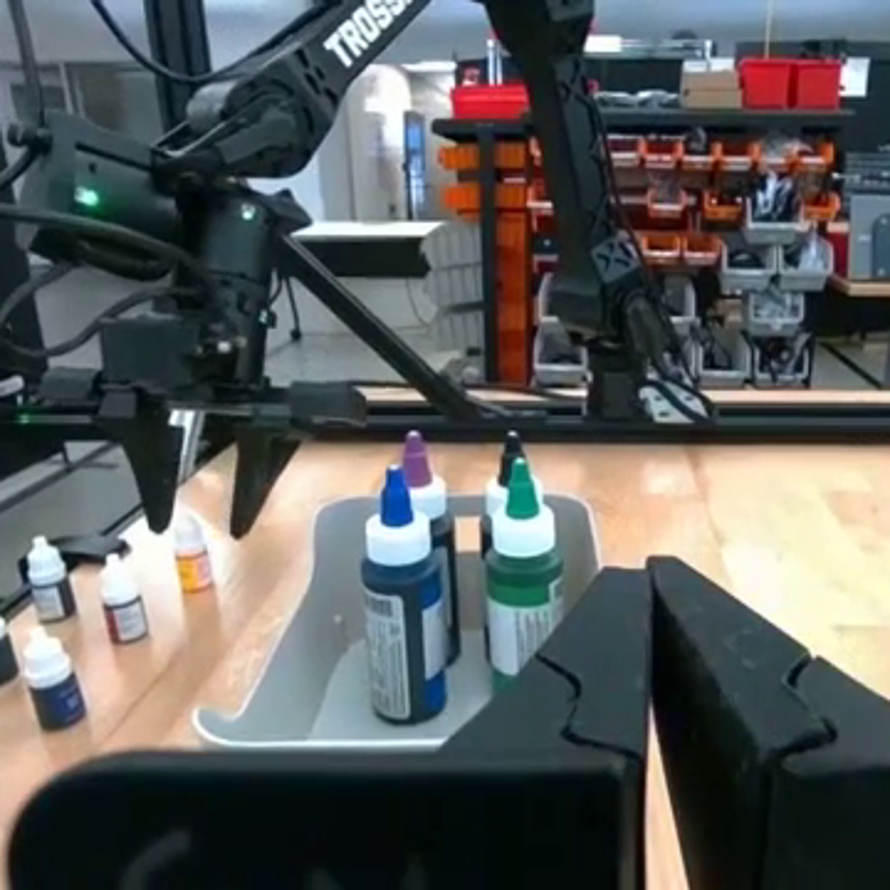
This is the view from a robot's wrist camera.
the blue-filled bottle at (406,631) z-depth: 34.7 cm
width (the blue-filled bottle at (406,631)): 3.3 cm
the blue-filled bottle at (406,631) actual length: 11.7 cm
